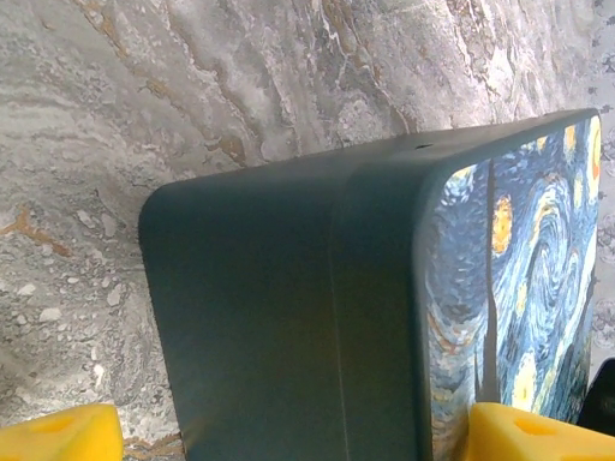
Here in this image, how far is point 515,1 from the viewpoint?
1.146 ft

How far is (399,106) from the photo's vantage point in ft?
0.720

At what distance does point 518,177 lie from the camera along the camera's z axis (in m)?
0.098

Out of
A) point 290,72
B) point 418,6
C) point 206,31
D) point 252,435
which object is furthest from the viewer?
point 418,6

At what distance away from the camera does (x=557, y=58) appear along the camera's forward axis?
46.8 centimetres

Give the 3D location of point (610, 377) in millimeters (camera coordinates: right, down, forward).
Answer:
(126, 61, 201)

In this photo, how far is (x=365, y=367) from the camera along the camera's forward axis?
0.242ft

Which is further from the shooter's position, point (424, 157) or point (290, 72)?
point (290, 72)

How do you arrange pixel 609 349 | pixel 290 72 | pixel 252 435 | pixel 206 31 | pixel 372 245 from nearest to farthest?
pixel 372 245 < pixel 252 435 < pixel 206 31 < pixel 290 72 < pixel 609 349

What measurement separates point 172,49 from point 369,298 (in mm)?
86

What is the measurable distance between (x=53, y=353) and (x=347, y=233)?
0.072 meters

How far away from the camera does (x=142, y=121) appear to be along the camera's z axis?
0.372ft

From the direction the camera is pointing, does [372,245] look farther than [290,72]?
No

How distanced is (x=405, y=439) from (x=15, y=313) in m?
0.079

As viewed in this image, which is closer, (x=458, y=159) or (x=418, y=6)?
(x=458, y=159)

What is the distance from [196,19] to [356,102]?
0.266ft

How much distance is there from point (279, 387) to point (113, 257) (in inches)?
2.00

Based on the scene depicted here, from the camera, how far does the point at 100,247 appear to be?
10.6cm

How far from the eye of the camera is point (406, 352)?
68 millimetres

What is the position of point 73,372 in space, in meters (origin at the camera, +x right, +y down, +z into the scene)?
(-0.053, 0.032, 0.102)

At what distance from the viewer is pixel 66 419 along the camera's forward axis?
0.078 m

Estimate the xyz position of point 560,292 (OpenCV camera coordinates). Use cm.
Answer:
(7.4, 1.8, 14.2)

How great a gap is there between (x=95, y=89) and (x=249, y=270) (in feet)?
0.183
